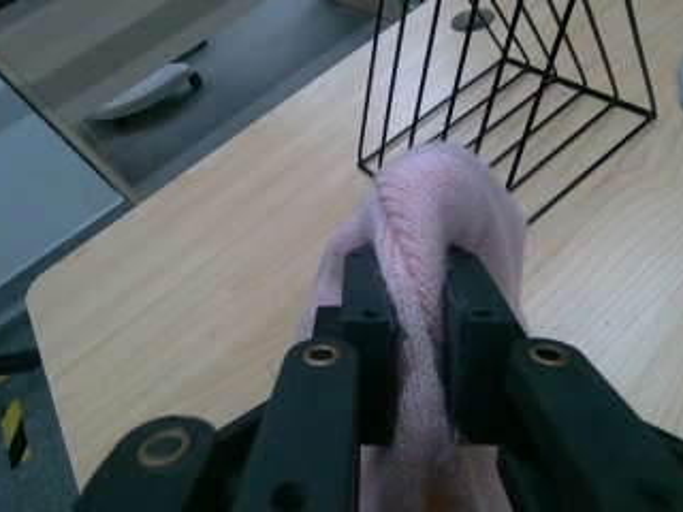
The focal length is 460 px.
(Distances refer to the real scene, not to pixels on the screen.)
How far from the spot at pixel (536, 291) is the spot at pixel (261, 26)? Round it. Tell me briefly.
Approximately 202 cm.
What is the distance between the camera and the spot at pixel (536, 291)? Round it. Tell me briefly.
Roughly 30 cm from the viewpoint.
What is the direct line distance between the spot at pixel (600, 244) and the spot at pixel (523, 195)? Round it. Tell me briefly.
They're about 7 cm apart.
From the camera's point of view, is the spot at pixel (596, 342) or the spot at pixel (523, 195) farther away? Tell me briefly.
Farther: the spot at pixel (523, 195)
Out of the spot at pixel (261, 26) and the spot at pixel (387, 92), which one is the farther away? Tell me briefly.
The spot at pixel (261, 26), I'd say.
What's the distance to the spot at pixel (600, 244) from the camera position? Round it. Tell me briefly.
About 31 cm from the camera.
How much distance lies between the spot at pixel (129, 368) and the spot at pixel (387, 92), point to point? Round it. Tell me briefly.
Roughly 35 cm in a straight line.
